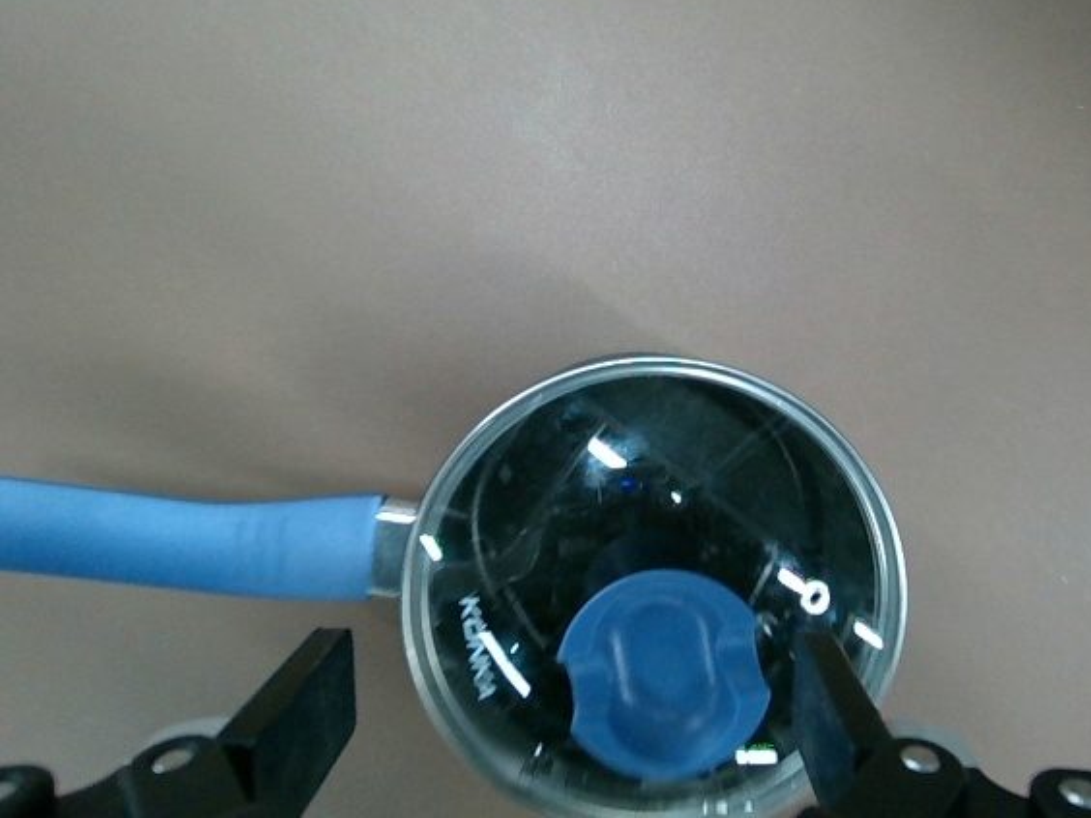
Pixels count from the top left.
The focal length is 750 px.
- How wide must the gripper open to fit around the knob, in metres? Tell me briefly.
- The knob has a width of 0.054m.
